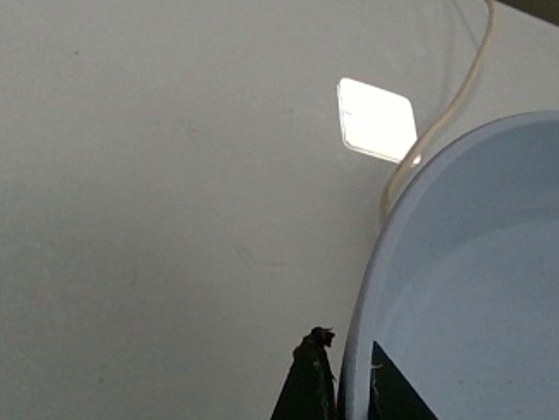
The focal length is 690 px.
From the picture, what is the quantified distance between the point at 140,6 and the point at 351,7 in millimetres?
217

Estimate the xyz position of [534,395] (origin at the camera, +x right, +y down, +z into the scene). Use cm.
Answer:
(4.9, 3.6, 13.6)

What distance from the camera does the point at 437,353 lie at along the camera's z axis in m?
0.13

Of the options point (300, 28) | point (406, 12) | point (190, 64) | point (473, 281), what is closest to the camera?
point (473, 281)

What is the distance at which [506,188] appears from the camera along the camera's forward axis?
0.15 metres

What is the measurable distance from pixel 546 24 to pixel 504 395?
0.76 metres

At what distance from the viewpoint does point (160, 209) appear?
411mm

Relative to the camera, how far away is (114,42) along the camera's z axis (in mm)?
470

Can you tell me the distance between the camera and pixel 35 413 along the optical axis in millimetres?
314

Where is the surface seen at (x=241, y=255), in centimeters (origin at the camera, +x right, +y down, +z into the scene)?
(-2.3, 2.8, 42.0)

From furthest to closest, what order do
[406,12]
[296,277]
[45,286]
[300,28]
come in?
1. [406,12]
2. [300,28]
3. [296,277]
4. [45,286]

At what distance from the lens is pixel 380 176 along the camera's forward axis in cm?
51.9

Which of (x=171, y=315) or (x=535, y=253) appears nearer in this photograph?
(x=535, y=253)

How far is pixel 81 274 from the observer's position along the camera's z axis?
36.3 centimetres

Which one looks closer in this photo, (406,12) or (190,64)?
(190,64)

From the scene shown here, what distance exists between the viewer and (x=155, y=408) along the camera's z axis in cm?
34.2

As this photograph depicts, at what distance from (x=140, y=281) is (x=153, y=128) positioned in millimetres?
114

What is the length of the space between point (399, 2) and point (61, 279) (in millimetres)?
465

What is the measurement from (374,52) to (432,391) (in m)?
0.52

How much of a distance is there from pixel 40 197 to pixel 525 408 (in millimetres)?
306

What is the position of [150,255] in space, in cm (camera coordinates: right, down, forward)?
(-7.4, 2.6, 39.0)

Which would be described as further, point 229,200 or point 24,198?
point 229,200

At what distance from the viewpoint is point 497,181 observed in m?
0.14
